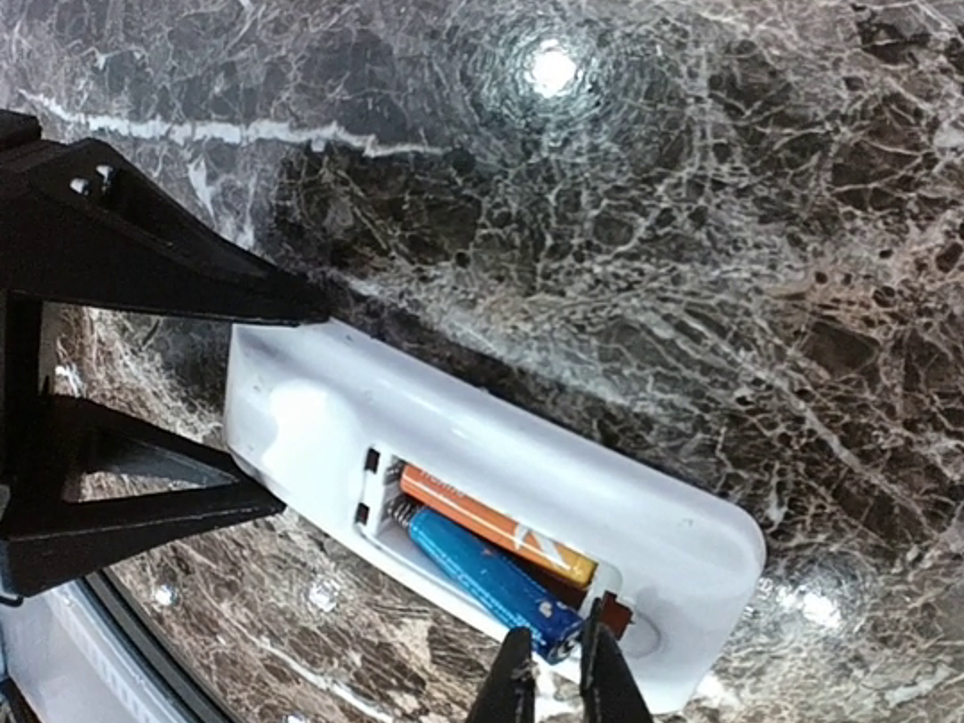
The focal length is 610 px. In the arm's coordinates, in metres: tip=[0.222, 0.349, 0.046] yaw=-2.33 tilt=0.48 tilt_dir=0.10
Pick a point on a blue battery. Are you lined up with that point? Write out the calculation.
Blue battery: pixel (514, 598)
Spot straight below the gripper: (573, 627)
Gap right in the picture ≈ -0.012 m
Gap up in the picture ≈ 0.002 m
Picture right, in the arm's axes = (cos(yaw), sin(yaw)) = (cos(-2.33), sin(-2.33)) = (-0.688, -0.725)
Picture up, in the arm's axes = (-sin(yaw), cos(yaw)) = (0.725, -0.688)
Move = gap right · picture right + gap up · picture up = -0.012 · (-0.688, -0.725) + 0.002 · (0.725, -0.688) = (0.010, 0.007) m
Goal = tip + move = (0.222, 0.349) + (0.010, 0.007) = (0.232, 0.356) m
Distance to move = √(0.010² + 0.007²) = 0.012 m
Lined up (within 0.02 m)? 0.012 < 0.02, so yes
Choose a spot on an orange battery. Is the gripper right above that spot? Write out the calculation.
Orange battery: pixel (448, 500)
Spot straight below the gripper: (573, 627)
Gap right in the picture ≈ -0.028 m
Gap up in the picture ≈ 0.018 m
Picture right, in the arm's axes = (cos(yaw), sin(yaw)) = (cos(-2.33), sin(-2.33)) = (-0.688, -0.725)
Picture up, in the arm's axes = (-sin(yaw), cos(yaw)) = (0.725, -0.688)
Move = gap right · picture right + gap up · picture up = -0.028 · (-0.688, -0.725) + 0.018 · (0.725, -0.688) = (0.032, 0.008) m
Goal = tip + move = (0.222, 0.349) + (0.032, 0.008) = (0.254, 0.357) m
Distance to move = √(0.032² + 0.008²) = 0.033 m
Lined up (within 0.02 m)? 0.033 ≥ 0.02, so no
